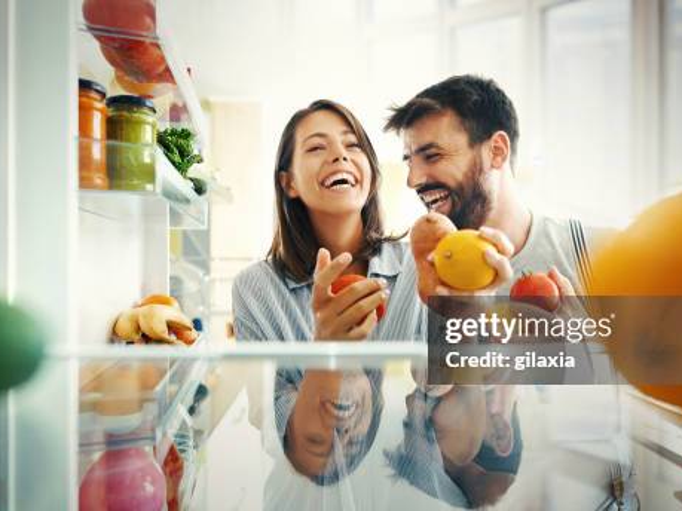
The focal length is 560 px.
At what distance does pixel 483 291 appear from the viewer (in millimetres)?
873

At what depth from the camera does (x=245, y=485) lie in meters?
0.75

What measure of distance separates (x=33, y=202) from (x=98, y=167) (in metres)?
0.10

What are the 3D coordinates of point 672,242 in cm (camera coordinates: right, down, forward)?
(52, -2, 87)

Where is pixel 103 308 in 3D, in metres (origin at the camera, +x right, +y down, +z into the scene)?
(-0.36, 0.08, 0.85)

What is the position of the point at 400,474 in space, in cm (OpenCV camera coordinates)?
(8, 30, 76)

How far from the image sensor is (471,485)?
2.43 ft

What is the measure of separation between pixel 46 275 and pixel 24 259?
38 mm

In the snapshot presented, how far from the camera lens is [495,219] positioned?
2.96ft

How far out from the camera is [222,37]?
0.87 m

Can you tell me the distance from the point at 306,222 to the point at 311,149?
0.11 metres

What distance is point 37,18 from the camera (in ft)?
2.55

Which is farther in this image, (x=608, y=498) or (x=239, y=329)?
(x=239, y=329)

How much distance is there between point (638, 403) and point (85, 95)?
95 cm

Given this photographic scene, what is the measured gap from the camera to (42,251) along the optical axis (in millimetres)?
786

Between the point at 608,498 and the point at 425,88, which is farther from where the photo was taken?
the point at 425,88

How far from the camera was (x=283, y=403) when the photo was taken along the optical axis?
33.4 inches

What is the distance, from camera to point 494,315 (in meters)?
0.87

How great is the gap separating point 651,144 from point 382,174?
1.47 feet

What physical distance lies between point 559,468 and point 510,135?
504 millimetres
